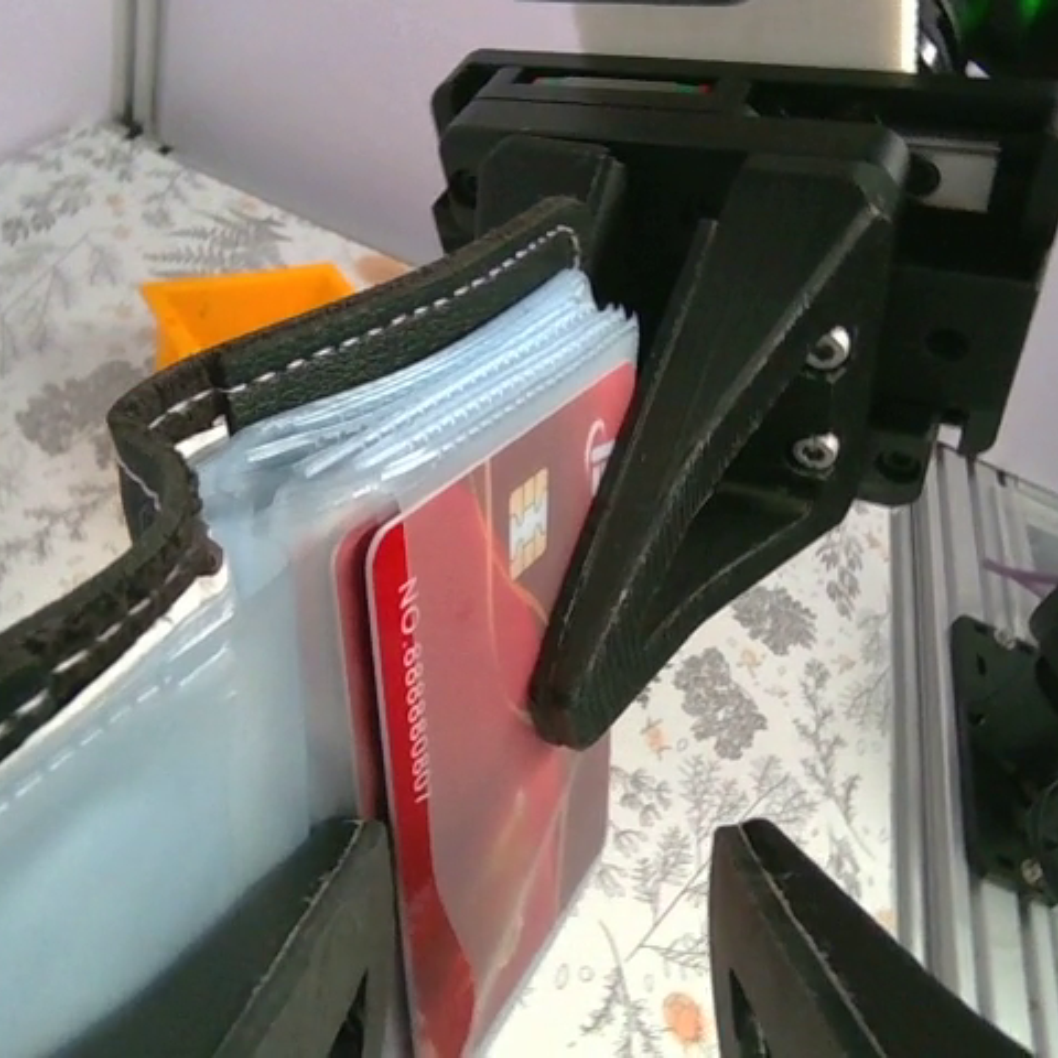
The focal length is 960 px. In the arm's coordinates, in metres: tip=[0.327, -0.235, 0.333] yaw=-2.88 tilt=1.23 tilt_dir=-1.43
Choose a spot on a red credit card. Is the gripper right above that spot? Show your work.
Red credit card: at (494, 794)
Going straight down, the gripper lands at: (480, 971)
Offset right in the picture ≈ -0.002 m
Offset up in the picture ≈ 0.014 m
Picture right, in the arm's axes = (cos(yaw), sin(yaw)) = (cos(-2.88), sin(-2.88)) = (-0.966, -0.259)
Picture up, in the arm's axes = (-sin(yaw), cos(yaw)) = (0.259, -0.966)
Move = offset right * picture right + offset up * picture up = -0.002 * (-0.966, -0.259) + 0.014 * (0.259, -0.966) = (0.006, -0.013) m
Goal = tip + move = (0.327, -0.235) + (0.006, -0.013) = (0.333, -0.248) m
Distance to move = sqrt(0.006^2 + (-0.013)^2) = 0.014 m
Lined up (within 0.02 m)? 0.014 < 0.02, so yes
